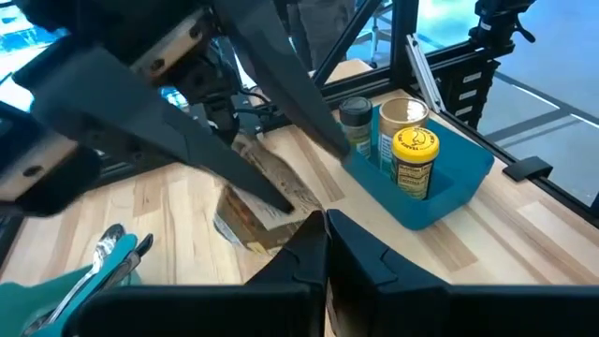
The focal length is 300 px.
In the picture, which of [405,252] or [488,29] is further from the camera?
[488,29]

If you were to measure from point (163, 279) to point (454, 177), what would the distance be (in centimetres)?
40.2

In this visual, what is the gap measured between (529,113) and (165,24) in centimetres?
215.0

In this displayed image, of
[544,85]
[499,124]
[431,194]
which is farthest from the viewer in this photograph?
[544,85]

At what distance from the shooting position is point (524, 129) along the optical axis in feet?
5.420

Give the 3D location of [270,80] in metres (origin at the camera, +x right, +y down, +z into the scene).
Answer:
(-0.011, -0.033, 0.108)

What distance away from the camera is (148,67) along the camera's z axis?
11.4cm

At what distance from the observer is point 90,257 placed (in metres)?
0.416

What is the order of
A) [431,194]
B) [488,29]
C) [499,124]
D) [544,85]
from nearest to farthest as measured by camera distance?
1. [431,194]
2. [488,29]
3. [499,124]
4. [544,85]

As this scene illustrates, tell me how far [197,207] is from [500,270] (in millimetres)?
397

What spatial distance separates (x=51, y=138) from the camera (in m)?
0.112

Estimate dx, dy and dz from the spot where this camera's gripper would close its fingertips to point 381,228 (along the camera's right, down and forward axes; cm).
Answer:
(9.1, 5.4, 27.4)

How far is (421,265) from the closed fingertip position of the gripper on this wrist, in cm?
27.7

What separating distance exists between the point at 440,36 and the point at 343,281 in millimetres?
3094

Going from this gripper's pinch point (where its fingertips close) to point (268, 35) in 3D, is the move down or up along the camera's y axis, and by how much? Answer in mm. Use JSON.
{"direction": "up", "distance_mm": 66}

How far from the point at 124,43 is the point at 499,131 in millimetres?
1964

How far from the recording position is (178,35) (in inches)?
4.51

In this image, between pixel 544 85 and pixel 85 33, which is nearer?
pixel 85 33

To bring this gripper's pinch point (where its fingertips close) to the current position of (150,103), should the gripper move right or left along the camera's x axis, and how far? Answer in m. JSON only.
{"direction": "left", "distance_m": 0.060}

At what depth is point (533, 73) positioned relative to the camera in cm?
203.4

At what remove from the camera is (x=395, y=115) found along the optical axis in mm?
370

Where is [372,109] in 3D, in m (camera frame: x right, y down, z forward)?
(0.093, -0.082, 0.398)

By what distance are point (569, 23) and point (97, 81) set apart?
11.384ft

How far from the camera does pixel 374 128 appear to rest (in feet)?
1.423

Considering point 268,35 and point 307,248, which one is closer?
point 307,248

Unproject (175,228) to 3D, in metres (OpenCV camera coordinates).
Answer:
(-0.181, 0.082, 0.433)

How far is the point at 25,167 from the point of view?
4.34 inches
